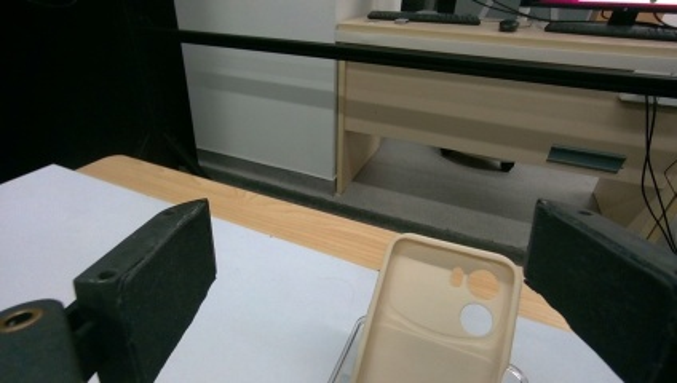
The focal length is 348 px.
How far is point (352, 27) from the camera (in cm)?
123.8
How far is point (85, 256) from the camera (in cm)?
36.7
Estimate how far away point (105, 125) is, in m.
1.373
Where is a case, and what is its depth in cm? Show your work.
Pixel: (438, 318)
Edge pixels: (370, 305), (513, 339)
Apparent size = √((513 - 370)² + (339 - 305)²) = 147 px
Real size ≈ 8.2 cm
Distance = focal length × real size / apparent size = 348 × 8.2 / 147 = 19.4 cm
